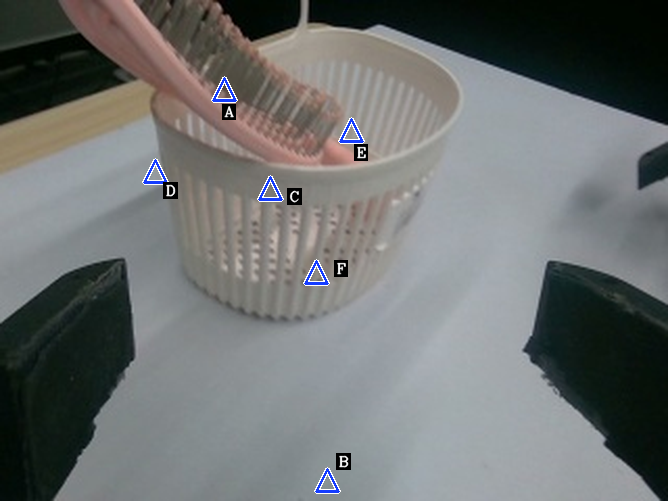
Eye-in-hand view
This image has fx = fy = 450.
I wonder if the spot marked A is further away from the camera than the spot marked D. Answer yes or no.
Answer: no
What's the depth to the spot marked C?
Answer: ~17.4 centimetres
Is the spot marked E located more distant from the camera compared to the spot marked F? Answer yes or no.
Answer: yes
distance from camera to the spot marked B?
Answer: ~18.9 centimetres
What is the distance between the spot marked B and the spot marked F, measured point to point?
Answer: ~9.0 centimetres
